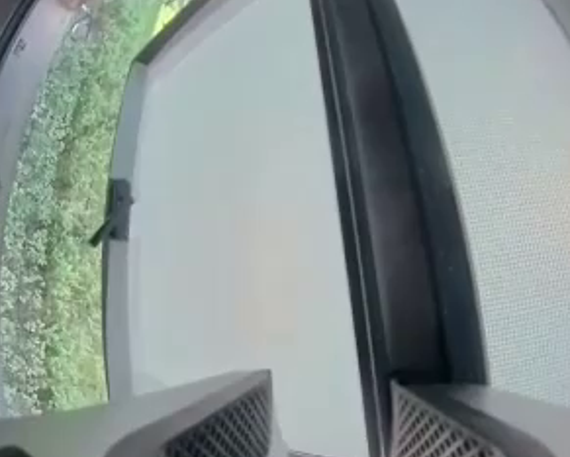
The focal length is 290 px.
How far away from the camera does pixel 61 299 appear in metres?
3.172

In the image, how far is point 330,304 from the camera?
29.0cm

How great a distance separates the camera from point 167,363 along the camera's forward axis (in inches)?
17.42

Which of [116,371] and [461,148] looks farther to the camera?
[116,371]

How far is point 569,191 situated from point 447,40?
0.639 feet

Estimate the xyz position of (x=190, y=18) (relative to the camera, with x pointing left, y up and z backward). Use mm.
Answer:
(214, 448, -558)

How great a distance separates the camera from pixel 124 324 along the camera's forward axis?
0.534 metres

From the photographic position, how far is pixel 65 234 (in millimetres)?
3367

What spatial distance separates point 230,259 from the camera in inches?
15.17

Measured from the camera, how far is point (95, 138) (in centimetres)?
379.3

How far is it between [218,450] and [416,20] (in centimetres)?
39.5

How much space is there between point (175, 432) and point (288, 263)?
0.269m

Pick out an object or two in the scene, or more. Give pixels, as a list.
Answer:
- lip [359,226]

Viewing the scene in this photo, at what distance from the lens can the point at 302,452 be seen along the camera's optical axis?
0.277 metres

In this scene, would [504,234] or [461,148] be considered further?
[461,148]

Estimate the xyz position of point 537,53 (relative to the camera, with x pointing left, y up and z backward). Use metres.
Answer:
(-0.231, 0.167, -0.193)

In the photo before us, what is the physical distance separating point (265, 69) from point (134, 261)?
0.418 meters

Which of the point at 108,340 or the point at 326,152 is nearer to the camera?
the point at 326,152
